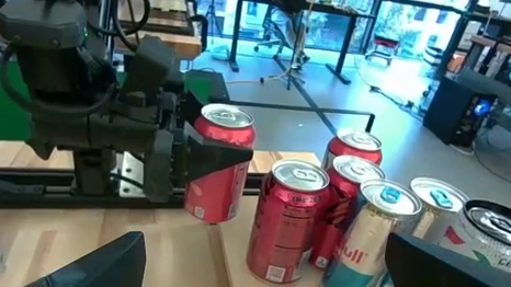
Suppose the white black-rimmed can at (492, 234) is to be moved into the Coca-Cola can at (295, 183)'s column of the photo. Is the needed shift toward the left?
=> yes
Would the Coke Zero can at (351, 170) have to move rightward in the picture to reach its centre?
=> no
Which has less clearance from the photo's bottom edge, the Coke Zero can at (351, 170) or the white black-rimmed can at (492, 234)?
=> the white black-rimmed can
In the camera image, if the gripper moves a little to the left, is it moving toward or away from the Coke Zero can at (351, 170)?
=> away from
Scanning sideways across the image, starting from which edge, left or right, would the white black-rimmed can at (492, 234) turn up sooner?
=> right
Would a depth camera at this viewpoint give the white black-rimmed can at (492, 234) a greater depth reading than the Coke Zero can at (351, 170)?
=> no
